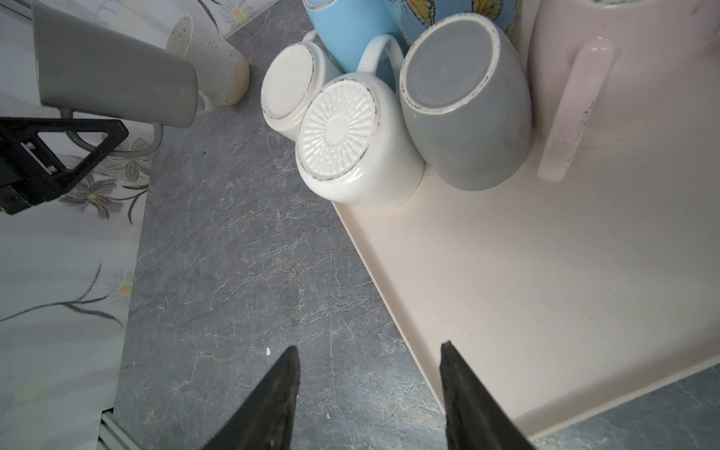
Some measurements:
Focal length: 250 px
<question>For alignment with the pink mug at (603,58), how much vertical motion in the tool frame does the gripper need? No need to be exact.</question>
<answer>Approximately 0.10 m up.</answer>
<question>need to line the fingers up with the speckled mug at (209,58), which way, left or right?</question>
<answer>It's left for the speckled mug at (209,58).</answer>
<question>Which direction and how far sideways to align the fingertips with the tall grey mug at (112,74)? No need to be exact.</question>
<answer>Probably 0.22 m left.</answer>
<question>What's the distance to the tall grey mug at (112,74) from the camera position? No need to be exact.</question>
<answer>It's roughly 0.22 m from the lens.</answer>
<question>Figure out whether the pink mug at (603,58) lies left or right of the hand.</question>
<answer>The pink mug at (603,58)? right.</answer>
